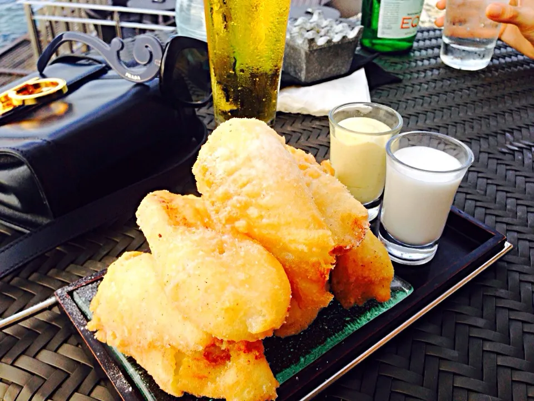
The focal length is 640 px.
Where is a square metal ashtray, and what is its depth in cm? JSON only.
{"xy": [319, 47], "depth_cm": 51.2}
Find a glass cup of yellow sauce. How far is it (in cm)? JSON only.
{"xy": [362, 149], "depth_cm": 39.9}
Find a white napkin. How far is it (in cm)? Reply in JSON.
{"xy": [325, 94], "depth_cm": 51.6}
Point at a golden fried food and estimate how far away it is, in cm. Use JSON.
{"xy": [268, 204], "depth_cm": 29.7}
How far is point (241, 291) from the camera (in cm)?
28.8
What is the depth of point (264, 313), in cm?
28.5
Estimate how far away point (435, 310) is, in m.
0.352
